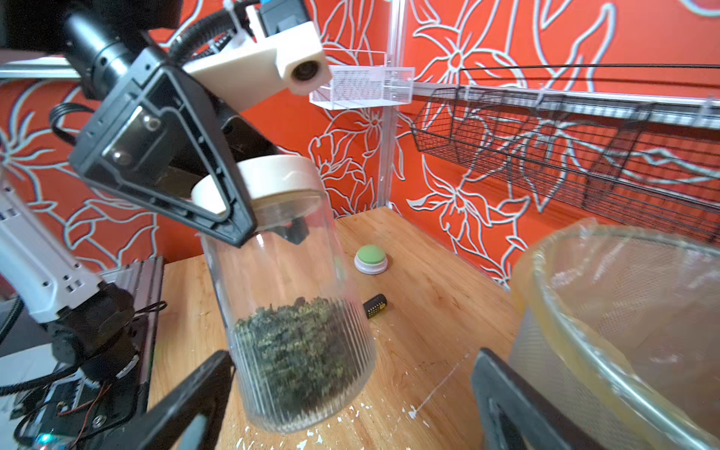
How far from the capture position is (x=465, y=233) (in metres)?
0.712

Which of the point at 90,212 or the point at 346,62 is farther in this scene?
the point at 346,62

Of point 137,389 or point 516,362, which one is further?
point 137,389

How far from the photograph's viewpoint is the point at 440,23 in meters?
0.642

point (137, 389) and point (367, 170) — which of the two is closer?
point (137, 389)

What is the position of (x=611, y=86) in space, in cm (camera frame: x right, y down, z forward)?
(41.2, -19.7, 39.8)

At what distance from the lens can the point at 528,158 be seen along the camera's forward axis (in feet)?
1.673

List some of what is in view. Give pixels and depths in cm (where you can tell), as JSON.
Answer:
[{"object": "tall jar", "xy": [295, 281]}, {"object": "green push button", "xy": [370, 260], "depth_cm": 63.9}, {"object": "moldy tea leaves", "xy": [295, 346]}]

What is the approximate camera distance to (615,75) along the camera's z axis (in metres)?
0.392

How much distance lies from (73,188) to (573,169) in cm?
102.6

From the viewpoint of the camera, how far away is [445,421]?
1.218 feet

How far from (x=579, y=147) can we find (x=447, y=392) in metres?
0.460

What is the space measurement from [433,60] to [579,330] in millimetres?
702

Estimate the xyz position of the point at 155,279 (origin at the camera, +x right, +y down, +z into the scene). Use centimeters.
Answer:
(-48.1, 13.6, 61.5)

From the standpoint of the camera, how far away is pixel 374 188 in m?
0.982

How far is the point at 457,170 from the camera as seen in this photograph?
0.691 m

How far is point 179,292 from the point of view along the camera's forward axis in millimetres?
577

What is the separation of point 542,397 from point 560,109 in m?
0.529
